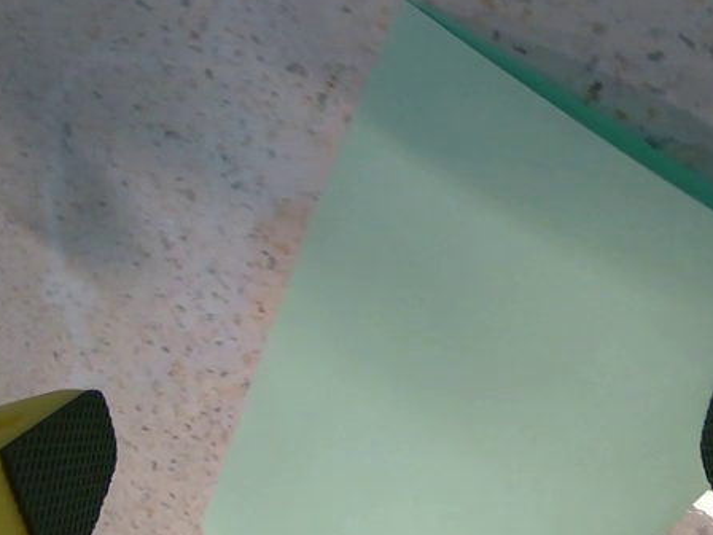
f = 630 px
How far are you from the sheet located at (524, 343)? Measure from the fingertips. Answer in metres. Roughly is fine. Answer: About 0.04 metres.
